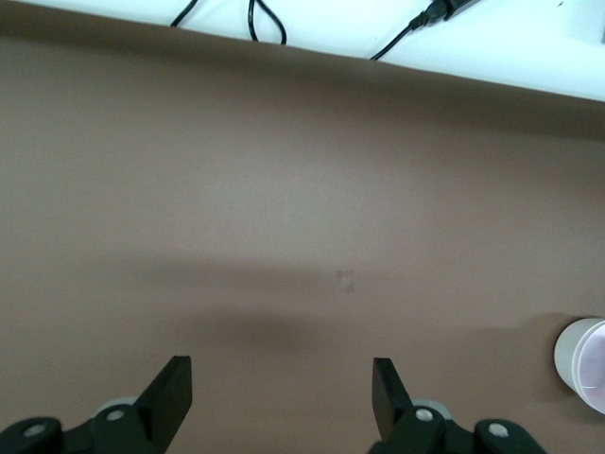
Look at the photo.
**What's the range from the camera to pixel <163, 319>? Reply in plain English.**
The camera sees pixel <163, 319> at a depth of 44.1 centimetres.

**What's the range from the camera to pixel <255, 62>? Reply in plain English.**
The camera sees pixel <255, 62> at a depth of 44.6 centimetres.

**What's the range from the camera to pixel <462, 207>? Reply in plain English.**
The camera sees pixel <462, 207> at a depth of 47.1 centimetres.

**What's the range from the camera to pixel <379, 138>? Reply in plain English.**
The camera sees pixel <379, 138> at a depth of 46.1 centimetres.

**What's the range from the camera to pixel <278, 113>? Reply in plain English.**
The camera sees pixel <278, 113> at a depth of 45.0 centimetres.

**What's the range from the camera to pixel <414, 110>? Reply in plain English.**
The camera sees pixel <414, 110> at a depth of 46.4 centimetres.

